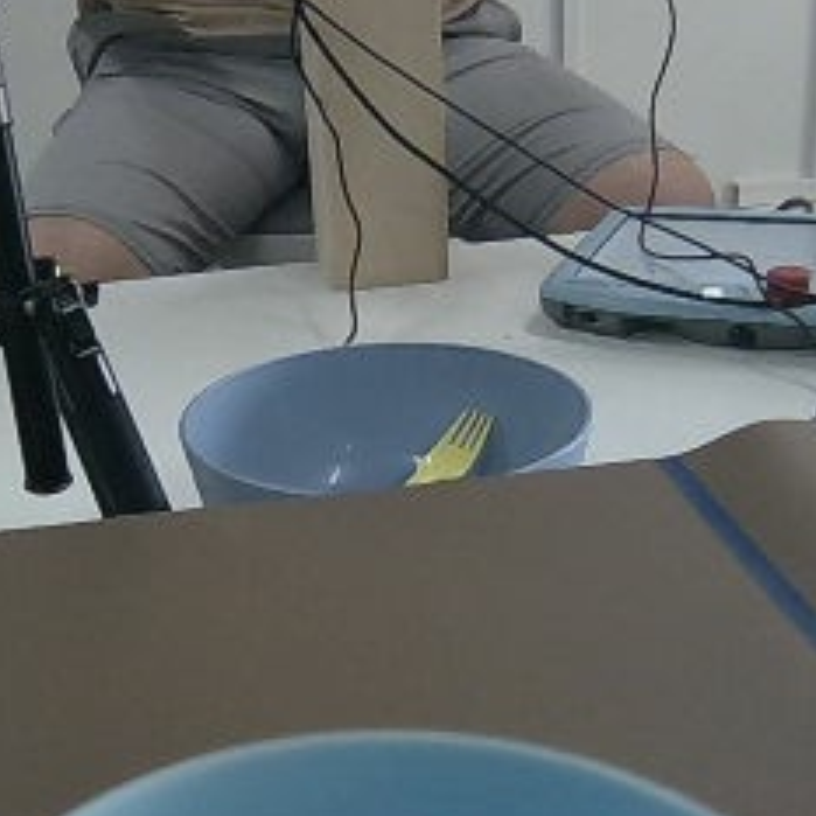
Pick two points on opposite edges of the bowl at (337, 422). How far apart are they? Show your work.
True size ≈ 19.7 cm
Edge pixels: (184, 441), (583, 390)
Apparent size = √((583 − 184)² + (441 − 390)²) = 402 px
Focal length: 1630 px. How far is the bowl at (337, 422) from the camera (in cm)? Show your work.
Distance from the camera = focal length × true size / apparent size = 1630 × 19.7 / 402 = 79.9 cm
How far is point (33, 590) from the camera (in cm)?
62.6
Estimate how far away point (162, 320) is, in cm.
122.8
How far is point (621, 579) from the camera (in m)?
0.598
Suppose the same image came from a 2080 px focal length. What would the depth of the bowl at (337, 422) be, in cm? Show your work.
Distance from the camera = focal length × true size / apparent size = 2080 × 19.7 / 402 = 101.9 cm
